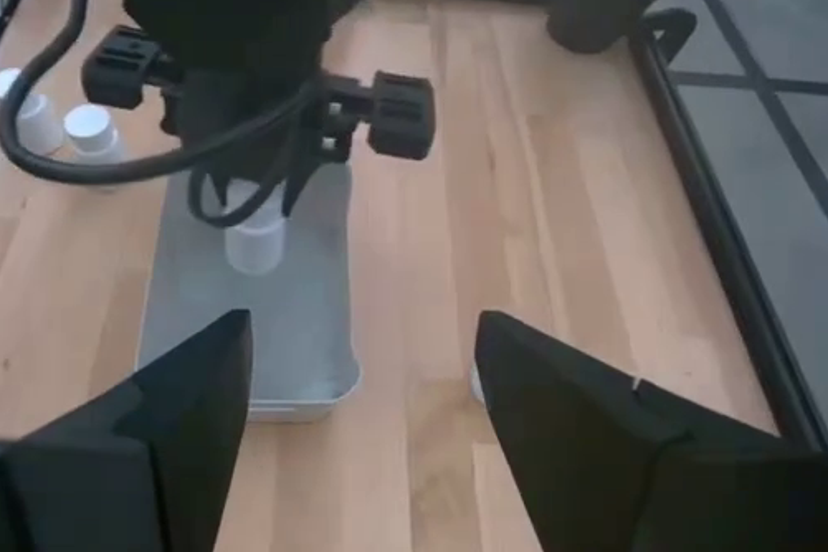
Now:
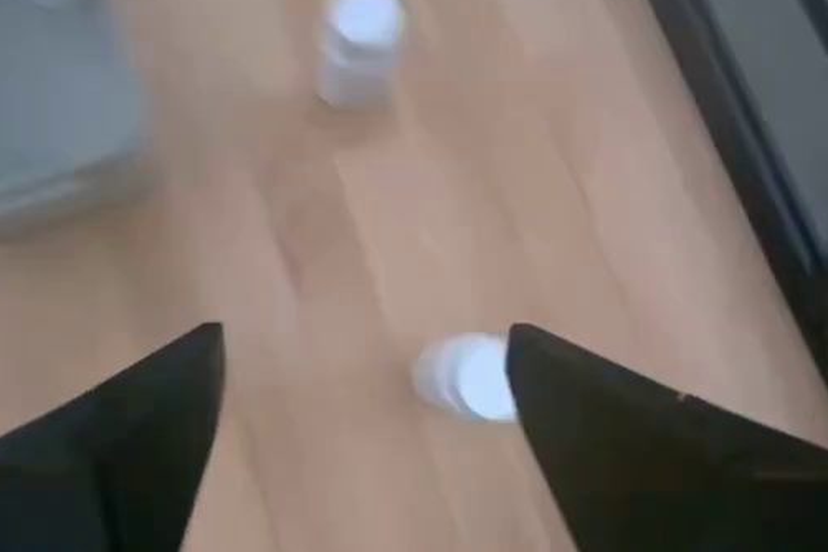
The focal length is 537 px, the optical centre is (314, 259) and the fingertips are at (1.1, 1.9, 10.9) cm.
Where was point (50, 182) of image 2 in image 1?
[277, 406]
